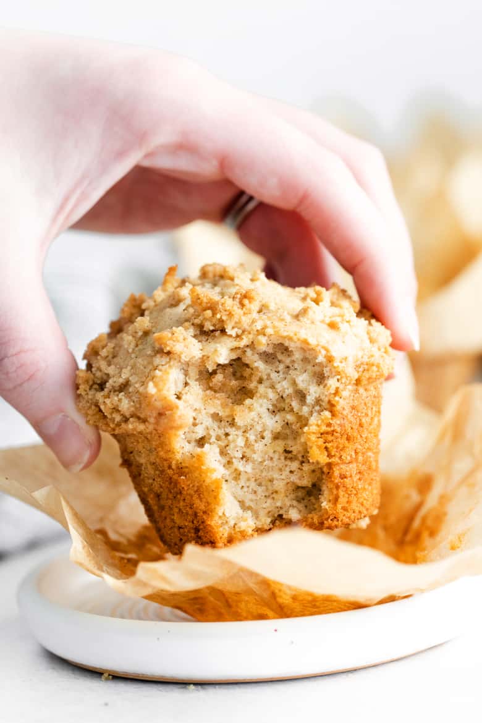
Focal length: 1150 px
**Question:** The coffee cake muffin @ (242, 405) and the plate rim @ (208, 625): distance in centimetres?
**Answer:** 5.2

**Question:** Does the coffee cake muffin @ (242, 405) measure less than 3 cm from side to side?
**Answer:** No.

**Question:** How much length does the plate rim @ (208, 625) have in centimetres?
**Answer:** 10.7

